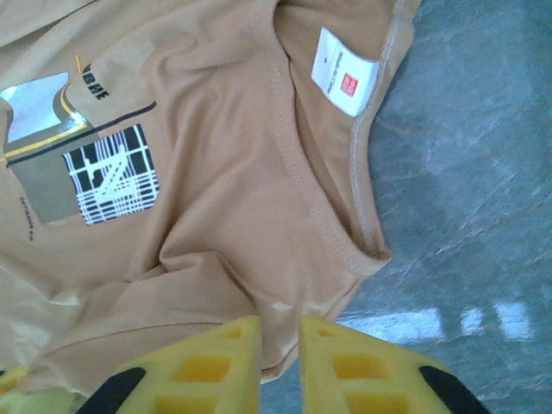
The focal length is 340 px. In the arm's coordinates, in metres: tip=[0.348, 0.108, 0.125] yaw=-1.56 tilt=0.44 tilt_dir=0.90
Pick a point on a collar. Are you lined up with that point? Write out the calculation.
Collar: at (303, 198)
Spot straight below the gripper: (343, 237)
Offset right in the image ≈ -0.024 m
Offset up in the image ≈ 0.020 m
Image right, in the arm's axes = (cos(yaw), sin(yaw)) = (cos(-1.56), sin(-1.56)) = (0.011, -1.000)
Image up, in the arm's axes = (-sin(yaw), cos(yaw)) = (1.000, 0.011)
Move = offset right * image right + offset up * image up = -0.024 * (0.011, -1.000) + 0.020 * (1.000, 0.011) = (0.020, 0.024) m
New position = tip + move = (0.348, 0.108) + (0.020, 0.024) = (0.368, 0.132) m
Length of the move = sqrt(0.020^2 + 0.024^2) = 0.031 m
Lined up (within 0.02 m)? 0.031 >= 0.02, so no
